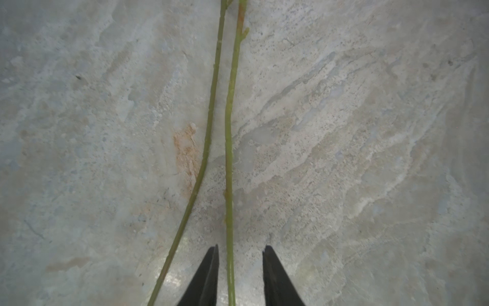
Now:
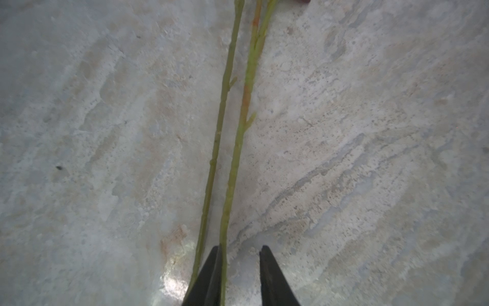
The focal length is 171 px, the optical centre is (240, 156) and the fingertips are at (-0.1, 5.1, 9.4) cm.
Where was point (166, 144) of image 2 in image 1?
[174, 58]
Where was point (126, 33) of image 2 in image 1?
out of view
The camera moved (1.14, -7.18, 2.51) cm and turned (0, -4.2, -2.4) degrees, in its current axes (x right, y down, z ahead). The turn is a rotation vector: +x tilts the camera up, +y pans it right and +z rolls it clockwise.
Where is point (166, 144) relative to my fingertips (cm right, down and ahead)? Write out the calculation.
Same point in image 1: (174, 58)
Lens distortion: small
With the camera's turn undone = (174, 58) rotated by (0, 4.2, 2.4) degrees = (192, 58)
Disparity in y = 58 - 144 = -86 px
Pixels from centre = 58 - 156 = -98 px
Depth = (focal length * move down - pixels from centre * move ahead) / disparity = (171 * (-7.18) - (-98) * 2.51) / (-86) = (-1227.78 - (-245.98)) / (-86) = -981.8 / (-86) = 11.4 cm
Right of the camera = (x - centre x) * depth / focal length = (166 - 240) * 11.4 / 171 = -4.9 cm
Down from the camera = (y - centre y) * depth / focal length = (144 - 156) * 11.4 / 171 = -0.8 cm
Offset = (right, down, depth) - fingertips = (-4.9, -0.8, 11.4) - (-0.1, 5.1, 9.4) = (-4.8, -5.9, 2.0) cm
Between the fingers? no
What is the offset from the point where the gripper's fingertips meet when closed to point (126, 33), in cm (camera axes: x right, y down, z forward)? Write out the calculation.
Same point in image 1: out of view, so can't triangulate
Depth by eye: about 13.2 cm
Right of the camera: about -8.8 cm
Down from the camera: about -9.0 cm
Offset = (right, down, depth) - fingertips = (-8.8, -9.0, 13.2) - (-0.1, 5.1, 9.4) = (-8.7, -14.1, 3.8) cm
Between the fingers? no
